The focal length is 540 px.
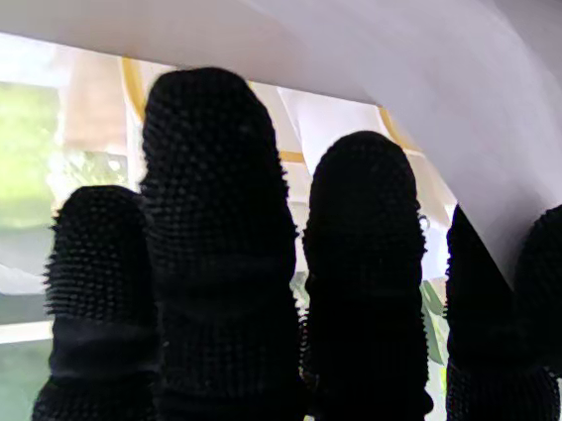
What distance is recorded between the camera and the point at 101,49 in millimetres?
431

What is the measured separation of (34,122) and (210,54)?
141 mm

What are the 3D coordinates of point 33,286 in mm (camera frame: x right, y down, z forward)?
(-180, 57, 409)

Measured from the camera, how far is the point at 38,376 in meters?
0.403

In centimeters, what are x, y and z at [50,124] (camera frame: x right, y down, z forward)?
(-17.3, -6.4, 43.0)

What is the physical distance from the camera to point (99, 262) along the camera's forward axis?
0.094 metres

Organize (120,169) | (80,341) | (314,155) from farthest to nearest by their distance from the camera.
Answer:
1. (314,155)
2. (120,169)
3. (80,341)

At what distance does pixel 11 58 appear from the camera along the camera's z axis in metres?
0.420

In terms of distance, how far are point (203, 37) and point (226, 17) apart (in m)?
0.050

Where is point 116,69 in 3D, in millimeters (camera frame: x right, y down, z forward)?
(-133, -114, 465)

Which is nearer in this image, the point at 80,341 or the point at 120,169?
the point at 80,341

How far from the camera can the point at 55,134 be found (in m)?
0.431

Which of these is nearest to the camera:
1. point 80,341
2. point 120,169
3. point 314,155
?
point 80,341

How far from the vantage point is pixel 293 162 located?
1.851 ft

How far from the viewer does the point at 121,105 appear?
0.463 m

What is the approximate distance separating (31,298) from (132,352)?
1.141 ft

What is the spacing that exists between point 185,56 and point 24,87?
120 millimetres

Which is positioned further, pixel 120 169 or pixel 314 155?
pixel 314 155

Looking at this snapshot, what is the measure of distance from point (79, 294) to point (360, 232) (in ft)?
0.162

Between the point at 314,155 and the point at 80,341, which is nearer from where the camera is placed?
the point at 80,341

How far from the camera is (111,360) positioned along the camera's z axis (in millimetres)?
98

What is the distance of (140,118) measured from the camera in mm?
471

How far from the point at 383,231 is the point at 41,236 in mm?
377
